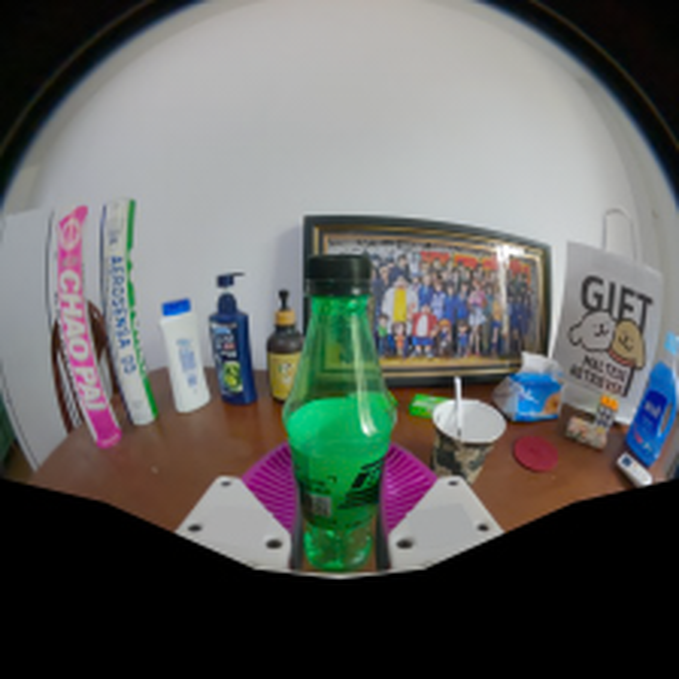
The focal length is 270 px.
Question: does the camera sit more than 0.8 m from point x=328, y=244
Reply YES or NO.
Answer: NO

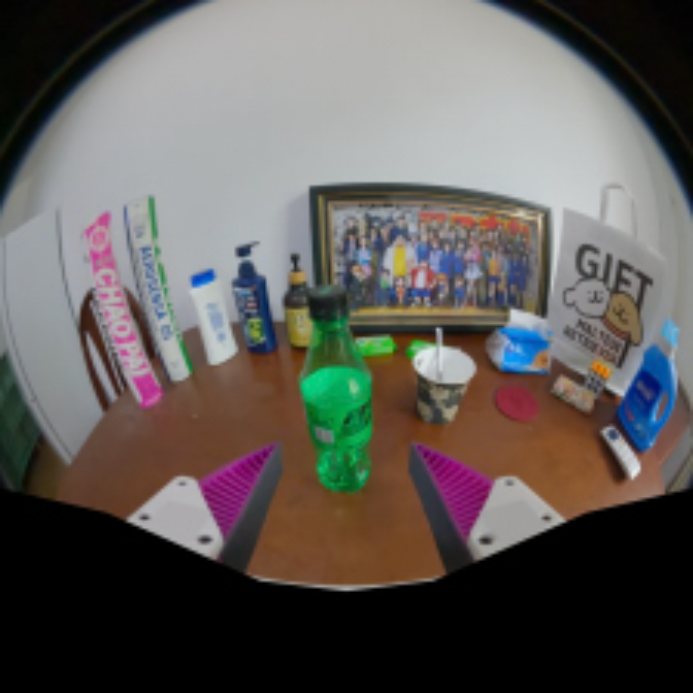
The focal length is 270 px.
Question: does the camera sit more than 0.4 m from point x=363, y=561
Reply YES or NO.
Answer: NO

